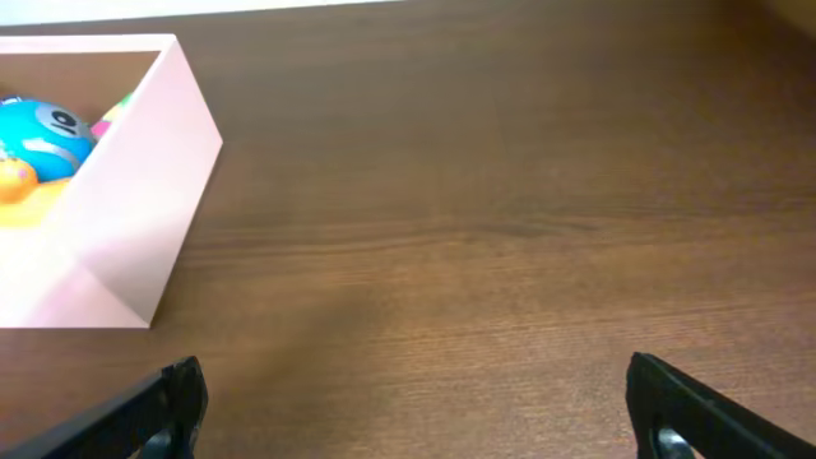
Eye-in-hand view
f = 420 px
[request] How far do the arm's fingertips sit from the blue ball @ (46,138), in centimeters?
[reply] 30.3
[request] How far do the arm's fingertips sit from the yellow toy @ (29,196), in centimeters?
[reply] 29.1
